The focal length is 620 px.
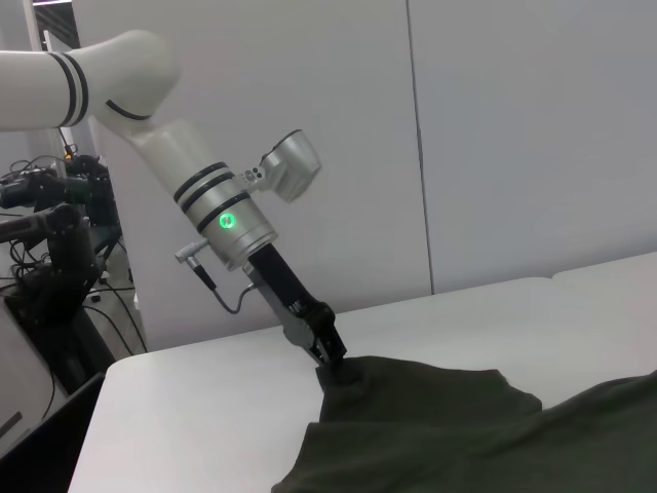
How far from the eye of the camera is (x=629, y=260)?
886mm

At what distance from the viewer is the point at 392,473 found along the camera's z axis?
460mm

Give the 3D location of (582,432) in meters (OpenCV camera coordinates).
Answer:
(0.193, 0.143, 0.487)

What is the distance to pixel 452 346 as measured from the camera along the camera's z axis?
682mm

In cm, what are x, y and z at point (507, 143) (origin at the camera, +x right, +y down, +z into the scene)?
(23.8, -14.6, 85.9)

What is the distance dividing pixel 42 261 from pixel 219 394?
100.2 centimetres

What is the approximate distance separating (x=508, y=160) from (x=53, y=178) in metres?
1.050

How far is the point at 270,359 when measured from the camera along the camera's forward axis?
717mm

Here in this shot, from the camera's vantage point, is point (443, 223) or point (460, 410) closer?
point (460, 410)

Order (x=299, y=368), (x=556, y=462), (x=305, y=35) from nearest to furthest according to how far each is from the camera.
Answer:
(x=556, y=462), (x=299, y=368), (x=305, y=35)

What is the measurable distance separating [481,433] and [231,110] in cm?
50.1

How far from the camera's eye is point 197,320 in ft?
2.740

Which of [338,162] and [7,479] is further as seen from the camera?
[338,162]

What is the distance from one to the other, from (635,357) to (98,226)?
58.33 inches

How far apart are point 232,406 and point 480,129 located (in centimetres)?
49.3

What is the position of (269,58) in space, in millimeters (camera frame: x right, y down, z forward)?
(-81, -239, 781)

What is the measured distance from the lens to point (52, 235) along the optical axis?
139.6cm

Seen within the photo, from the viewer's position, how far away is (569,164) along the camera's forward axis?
34.74 inches

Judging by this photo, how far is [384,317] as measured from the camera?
797 millimetres

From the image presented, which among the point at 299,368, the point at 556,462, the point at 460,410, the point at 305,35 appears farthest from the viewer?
the point at 305,35

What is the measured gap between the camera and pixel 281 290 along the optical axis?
57.8cm

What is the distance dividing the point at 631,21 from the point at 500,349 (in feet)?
1.673

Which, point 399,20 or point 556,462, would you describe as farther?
point 399,20
